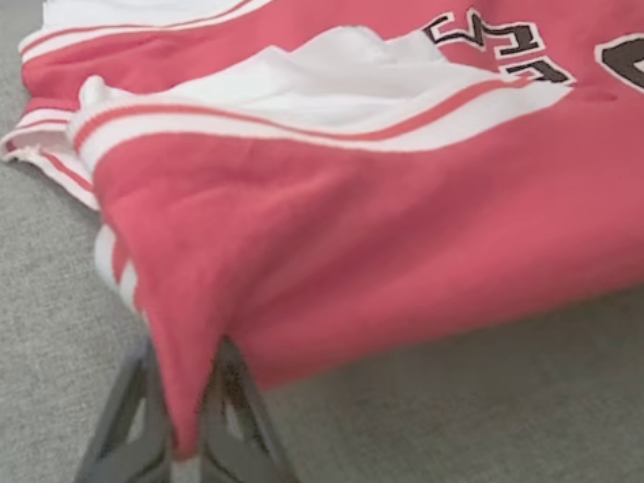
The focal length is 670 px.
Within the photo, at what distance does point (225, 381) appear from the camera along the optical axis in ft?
0.300

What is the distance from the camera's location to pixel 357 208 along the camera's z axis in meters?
0.123

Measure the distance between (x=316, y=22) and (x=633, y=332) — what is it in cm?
17.0

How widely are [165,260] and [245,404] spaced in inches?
1.01

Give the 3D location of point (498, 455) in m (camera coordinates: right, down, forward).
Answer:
(0.036, 0.045, 0.145)

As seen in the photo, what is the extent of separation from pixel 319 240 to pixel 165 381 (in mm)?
41

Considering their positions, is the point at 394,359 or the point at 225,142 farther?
the point at 394,359

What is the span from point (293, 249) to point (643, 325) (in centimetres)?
10.6

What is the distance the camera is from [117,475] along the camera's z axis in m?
0.070

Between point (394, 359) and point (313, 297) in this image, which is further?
point (394, 359)

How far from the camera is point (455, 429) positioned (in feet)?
0.487

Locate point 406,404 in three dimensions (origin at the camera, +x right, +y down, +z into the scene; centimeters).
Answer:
(1.8, 3.6, 15.2)

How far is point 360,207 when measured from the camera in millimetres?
123

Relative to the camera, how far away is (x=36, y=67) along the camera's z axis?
0.776 feet

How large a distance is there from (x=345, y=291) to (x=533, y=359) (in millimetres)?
66

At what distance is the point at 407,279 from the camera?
12.7 centimetres

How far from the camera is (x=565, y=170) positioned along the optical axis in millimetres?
157

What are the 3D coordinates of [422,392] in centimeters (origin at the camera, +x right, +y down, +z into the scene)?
(2.2, 3.4, 15.5)

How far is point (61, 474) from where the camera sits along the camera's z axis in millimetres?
127

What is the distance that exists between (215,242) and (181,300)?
0.012m

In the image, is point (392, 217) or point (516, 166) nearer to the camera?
point (392, 217)
